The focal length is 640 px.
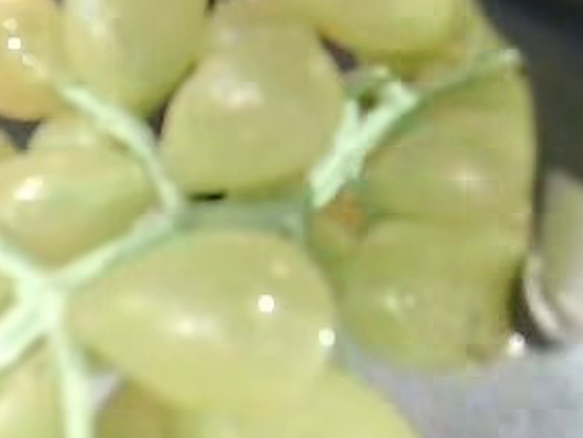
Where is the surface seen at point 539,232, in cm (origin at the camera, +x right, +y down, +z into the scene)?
(2.8, 0.1, 7.6)

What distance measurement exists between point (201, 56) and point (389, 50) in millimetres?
30

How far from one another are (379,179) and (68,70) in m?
0.053

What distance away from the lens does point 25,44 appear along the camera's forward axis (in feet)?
0.330

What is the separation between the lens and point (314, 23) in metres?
0.101

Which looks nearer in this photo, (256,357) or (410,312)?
(256,357)

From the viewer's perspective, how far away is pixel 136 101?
94 millimetres

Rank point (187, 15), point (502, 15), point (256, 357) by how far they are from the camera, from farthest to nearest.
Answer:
point (187, 15), point (256, 357), point (502, 15)

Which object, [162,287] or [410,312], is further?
[410,312]

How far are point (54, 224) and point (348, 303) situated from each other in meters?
0.046

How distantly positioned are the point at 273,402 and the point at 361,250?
0.033 m

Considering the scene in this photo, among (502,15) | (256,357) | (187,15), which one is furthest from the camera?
(187,15)

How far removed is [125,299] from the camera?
77mm

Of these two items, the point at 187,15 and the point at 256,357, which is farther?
the point at 187,15

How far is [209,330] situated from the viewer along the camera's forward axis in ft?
0.245

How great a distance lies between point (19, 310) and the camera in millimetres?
82

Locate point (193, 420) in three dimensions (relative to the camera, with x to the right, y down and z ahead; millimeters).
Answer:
(-12, 24, 80)

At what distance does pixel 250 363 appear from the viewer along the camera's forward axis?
2.98 inches

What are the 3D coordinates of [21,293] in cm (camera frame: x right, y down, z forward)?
(-3.5, 0.9, 8.2)

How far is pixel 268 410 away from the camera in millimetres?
79

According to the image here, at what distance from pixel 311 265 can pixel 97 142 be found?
1.42 inches

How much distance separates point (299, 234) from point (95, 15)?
4.6 centimetres

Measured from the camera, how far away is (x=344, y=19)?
9.8 centimetres
